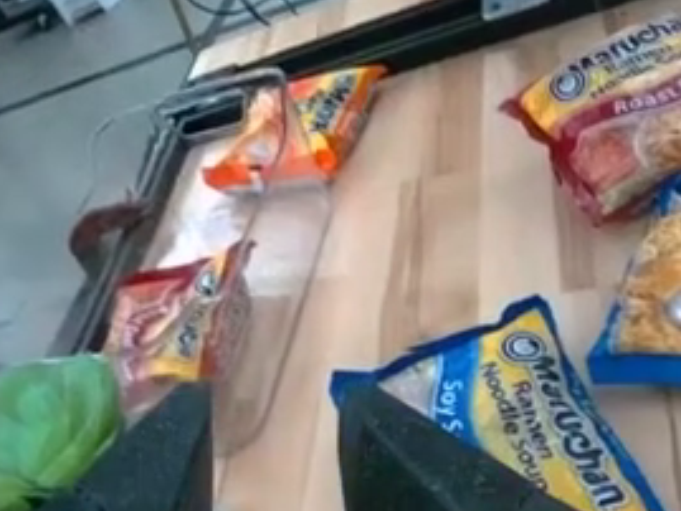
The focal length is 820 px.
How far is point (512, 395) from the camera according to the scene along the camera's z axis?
38.9 cm

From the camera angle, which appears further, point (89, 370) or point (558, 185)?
point (558, 185)

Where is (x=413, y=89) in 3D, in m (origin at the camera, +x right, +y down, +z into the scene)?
(0.055, -0.132, 0.675)

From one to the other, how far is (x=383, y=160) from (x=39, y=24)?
14.581 feet

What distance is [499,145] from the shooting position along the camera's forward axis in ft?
1.90

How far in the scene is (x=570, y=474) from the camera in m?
0.36

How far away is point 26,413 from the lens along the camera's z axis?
31.7 centimetres

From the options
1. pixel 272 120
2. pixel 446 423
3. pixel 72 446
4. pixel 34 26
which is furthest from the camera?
pixel 34 26

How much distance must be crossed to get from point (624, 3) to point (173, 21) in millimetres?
3248

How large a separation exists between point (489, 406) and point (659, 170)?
0.17 metres

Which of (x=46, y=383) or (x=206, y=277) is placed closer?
(x=46, y=383)

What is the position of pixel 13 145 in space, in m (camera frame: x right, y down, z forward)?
(-1.405, -0.477, 3.367)

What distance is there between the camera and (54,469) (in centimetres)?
28.3

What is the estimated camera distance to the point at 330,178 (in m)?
0.62

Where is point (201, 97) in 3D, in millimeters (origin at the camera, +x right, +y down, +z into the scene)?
(-136, -152, 783)

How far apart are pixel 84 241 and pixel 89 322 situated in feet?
0.37

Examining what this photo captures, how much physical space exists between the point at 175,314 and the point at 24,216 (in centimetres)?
255.7

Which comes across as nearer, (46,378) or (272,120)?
(46,378)

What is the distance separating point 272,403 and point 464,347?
12.7cm

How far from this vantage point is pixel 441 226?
54.4 cm

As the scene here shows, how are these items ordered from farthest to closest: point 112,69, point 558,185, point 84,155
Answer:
point 112,69 > point 84,155 > point 558,185

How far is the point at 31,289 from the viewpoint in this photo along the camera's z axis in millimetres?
2451

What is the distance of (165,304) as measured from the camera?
1.769 ft
